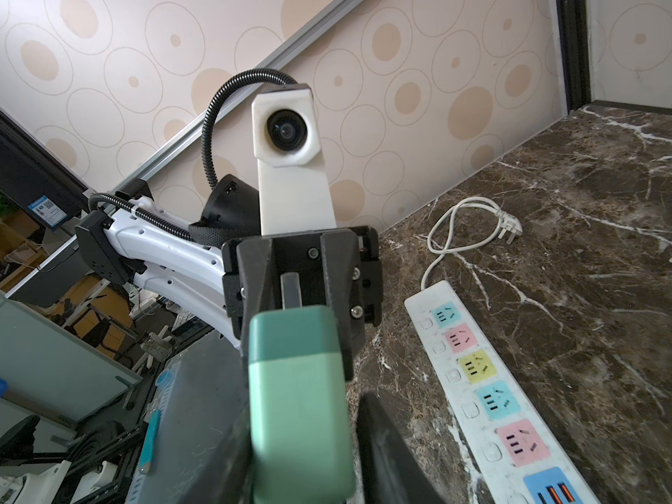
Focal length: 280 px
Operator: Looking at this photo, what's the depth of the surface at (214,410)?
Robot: Around 59 centimetres
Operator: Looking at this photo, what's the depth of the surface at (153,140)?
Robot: Around 56 centimetres
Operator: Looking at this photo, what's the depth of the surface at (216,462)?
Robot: Around 6 centimetres
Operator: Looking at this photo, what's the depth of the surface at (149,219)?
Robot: Around 30 centimetres
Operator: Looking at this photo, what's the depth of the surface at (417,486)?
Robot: Around 6 centimetres
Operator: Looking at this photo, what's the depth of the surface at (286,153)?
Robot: Around 16 centimetres
